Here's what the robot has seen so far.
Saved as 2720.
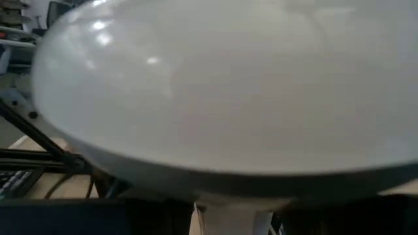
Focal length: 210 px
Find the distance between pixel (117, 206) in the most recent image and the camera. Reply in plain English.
Close to 3.4 centimeters.
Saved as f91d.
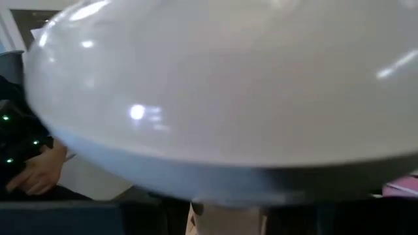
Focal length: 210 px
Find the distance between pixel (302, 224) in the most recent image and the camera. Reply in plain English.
Somewhere near 6.8 centimeters.
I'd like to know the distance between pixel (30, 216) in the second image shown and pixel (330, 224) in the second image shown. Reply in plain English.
Estimated: 6.6 centimeters.
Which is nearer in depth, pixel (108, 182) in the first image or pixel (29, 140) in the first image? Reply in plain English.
It looks like pixel (108, 182) in the first image is nearer.
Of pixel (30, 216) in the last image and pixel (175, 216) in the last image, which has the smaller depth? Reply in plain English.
Pretty sure it's pixel (30, 216) in the last image.
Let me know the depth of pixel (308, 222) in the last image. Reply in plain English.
6.5 centimeters.
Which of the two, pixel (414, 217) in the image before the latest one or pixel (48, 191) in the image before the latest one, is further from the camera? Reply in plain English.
Pixel (48, 191) in the image before the latest one is further.
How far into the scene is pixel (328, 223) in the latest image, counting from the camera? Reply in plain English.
It's 5.6 centimeters away.
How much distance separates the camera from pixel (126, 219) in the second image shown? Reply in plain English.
The camera is 3.5 centimeters from pixel (126, 219) in the second image shown.
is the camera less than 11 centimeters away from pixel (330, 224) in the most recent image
Yes
